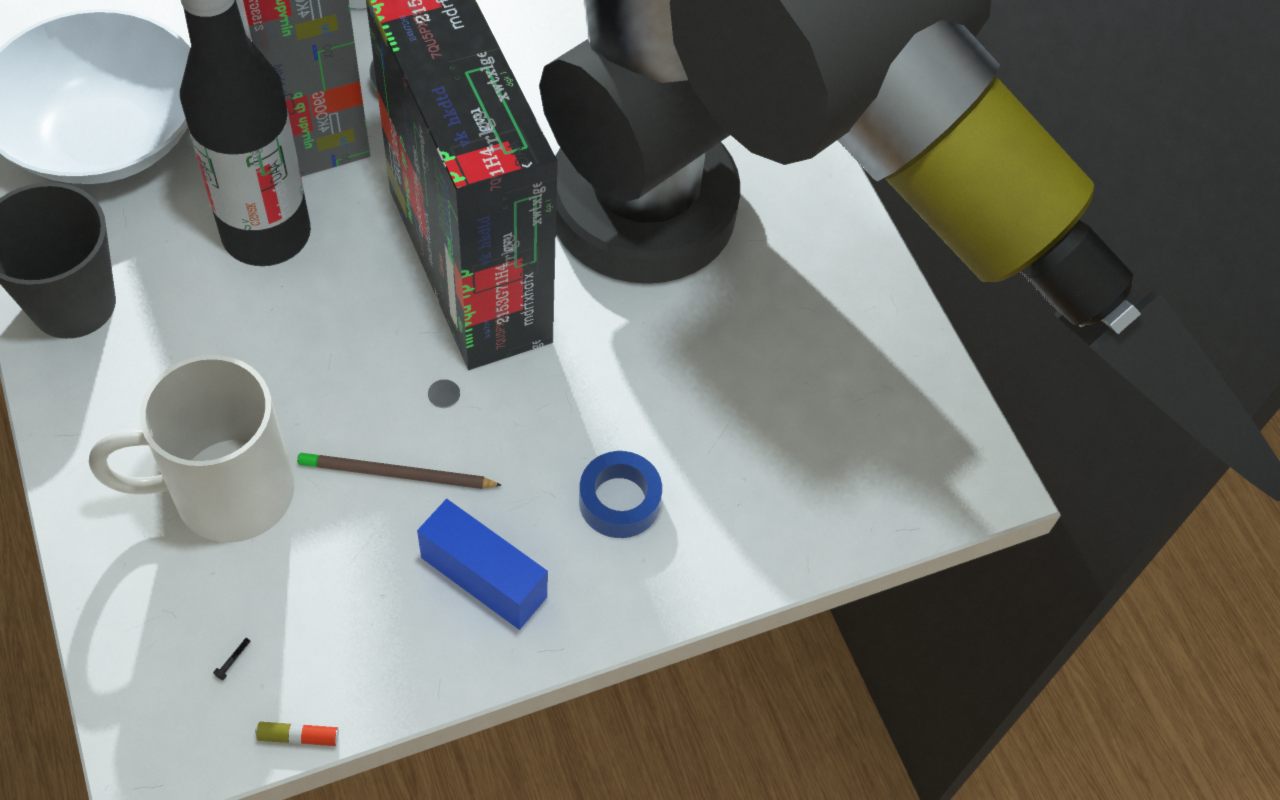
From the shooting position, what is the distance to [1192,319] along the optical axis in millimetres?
929

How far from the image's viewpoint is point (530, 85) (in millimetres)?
1107

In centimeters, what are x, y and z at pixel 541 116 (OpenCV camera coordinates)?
(-7.1, -20.3, 109.3)

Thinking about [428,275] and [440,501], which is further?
[428,275]

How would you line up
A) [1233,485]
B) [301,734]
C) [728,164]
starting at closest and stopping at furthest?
[301,734]
[728,164]
[1233,485]

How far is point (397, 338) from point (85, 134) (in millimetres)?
275

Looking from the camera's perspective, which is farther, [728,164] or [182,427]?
[728,164]

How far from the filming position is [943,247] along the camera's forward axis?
121.7 cm

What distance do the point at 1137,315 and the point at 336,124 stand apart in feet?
1.87

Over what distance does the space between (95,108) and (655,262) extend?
1.353 ft

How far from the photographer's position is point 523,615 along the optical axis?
2.893 feet

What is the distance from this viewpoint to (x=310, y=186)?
3.439 feet

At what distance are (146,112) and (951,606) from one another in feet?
2.69

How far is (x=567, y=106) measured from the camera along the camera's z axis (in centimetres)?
93.5

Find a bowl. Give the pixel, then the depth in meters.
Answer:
[91,95], 1.071 meters

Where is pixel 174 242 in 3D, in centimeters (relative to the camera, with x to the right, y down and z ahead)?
(-31.1, -10.5, 101.7)

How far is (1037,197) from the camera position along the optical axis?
2.201 ft

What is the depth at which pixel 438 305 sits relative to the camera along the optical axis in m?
1.00
